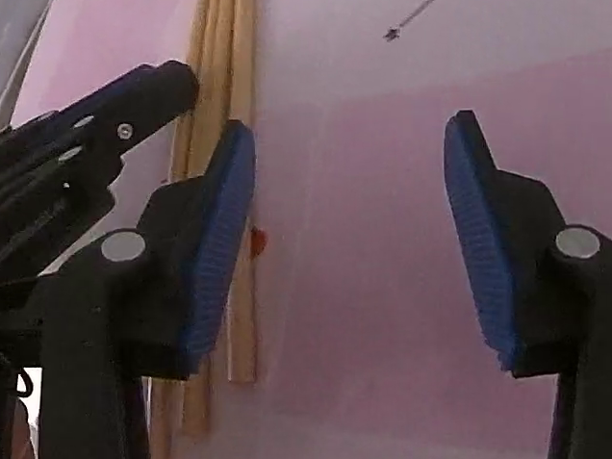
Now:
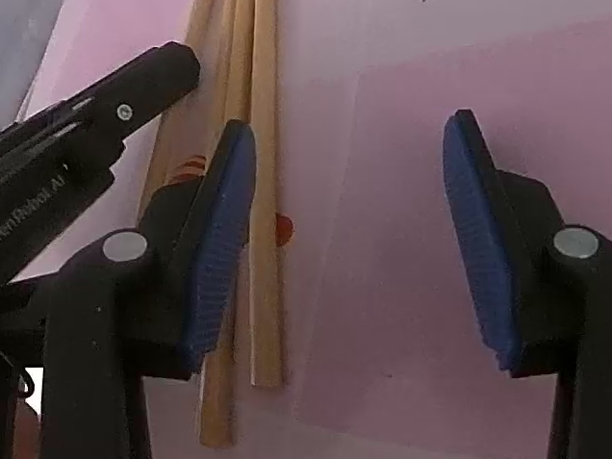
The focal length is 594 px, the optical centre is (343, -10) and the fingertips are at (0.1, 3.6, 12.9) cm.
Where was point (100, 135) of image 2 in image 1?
[101, 154]
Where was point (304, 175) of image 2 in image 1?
[278, 193]
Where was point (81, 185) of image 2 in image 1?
[83, 207]
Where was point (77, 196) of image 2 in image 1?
[80, 218]
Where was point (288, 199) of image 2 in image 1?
[262, 214]
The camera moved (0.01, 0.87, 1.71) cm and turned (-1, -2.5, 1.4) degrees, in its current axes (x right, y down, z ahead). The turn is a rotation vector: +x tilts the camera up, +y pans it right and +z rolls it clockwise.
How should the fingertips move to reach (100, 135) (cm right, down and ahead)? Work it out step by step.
In image 1: (101, 154)
Lens distortion: too large to triangulate
Estimated depth ≈ 13.9 cm
Right of the camera ≈ -6.2 cm
Down from the camera ≈ 3.7 cm
Offset = (right, down, depth) − fingertips = (-6.2, 3.7, 13.9) − (0.1, 3.6, 12.9) = (-6.3, 0.1, 1.0) cm
Between the fingers? no
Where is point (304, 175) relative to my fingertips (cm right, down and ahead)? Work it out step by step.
In image 1: (278, 193)
Lens distortion: small
With the camera's turn undone = (278, 193) rotated by (1, 2.5, -1.4) degrees = (309, 182)
Parallax in y = 182 − 175 = 7 px, too small to triangulate
Estimated depth ≈ 15.0 cm
Right of the camera ≈ -1.0 cm
Down from the camera ≈ 4.9 cm
Offset = (right, down, depth) − fingertips = (-1.0, 4.9, 15.0) − (0.1, 3.6, 12.9) = (-1.1, 1.3, 2.1) cm
Between the fingers? no
